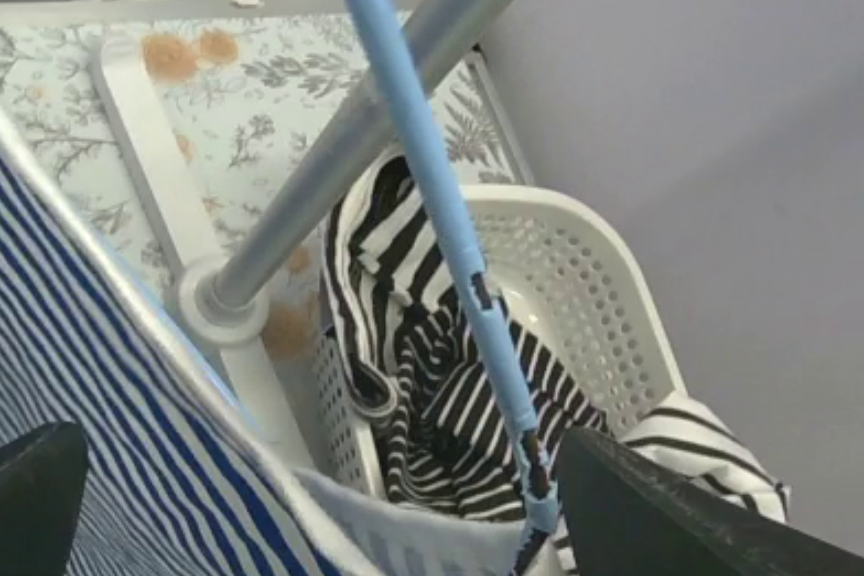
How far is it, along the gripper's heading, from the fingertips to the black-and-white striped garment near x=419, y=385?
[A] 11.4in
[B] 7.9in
B

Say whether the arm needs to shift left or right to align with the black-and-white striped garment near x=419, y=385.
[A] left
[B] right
B

